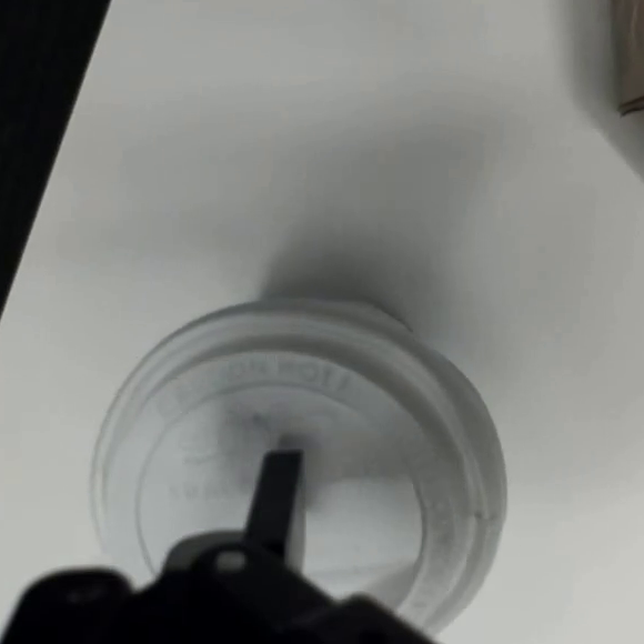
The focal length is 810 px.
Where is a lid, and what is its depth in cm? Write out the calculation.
Location: (372, 464)
Edges: (105, 413), (504, 490)
Apparent span = sqrt((504 - 105)^2 + (490 - 413)^2) = 406 px
True span ≈ 8.9 cm
Distance from the camera = focal length * true span / apparent span = 810 * 8.9 / 406 = 17.8 cm
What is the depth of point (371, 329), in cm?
16.9
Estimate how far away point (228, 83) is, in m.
0.271
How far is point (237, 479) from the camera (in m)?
0.170
